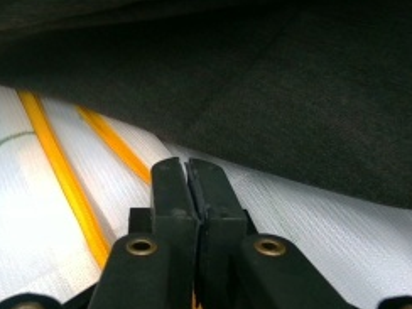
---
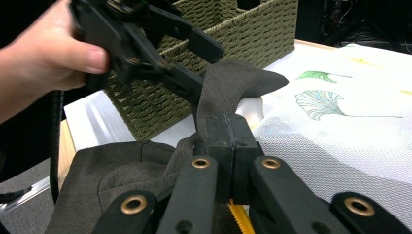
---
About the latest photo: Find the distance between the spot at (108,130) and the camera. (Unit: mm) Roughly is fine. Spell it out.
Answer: three hundred eighty-five millimetres
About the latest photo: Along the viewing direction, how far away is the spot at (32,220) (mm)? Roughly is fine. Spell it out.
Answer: one thousand one hundred six millimetres
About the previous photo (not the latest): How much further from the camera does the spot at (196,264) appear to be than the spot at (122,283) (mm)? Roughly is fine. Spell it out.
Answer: twenty-one millimetres
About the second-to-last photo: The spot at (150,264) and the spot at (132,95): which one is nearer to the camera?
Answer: the spot at (150,264)
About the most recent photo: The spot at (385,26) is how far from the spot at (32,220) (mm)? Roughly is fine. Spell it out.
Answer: two thousand five hundred thirty-two millimetres
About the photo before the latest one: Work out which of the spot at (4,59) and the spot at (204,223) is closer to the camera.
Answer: the spot at (204,223)
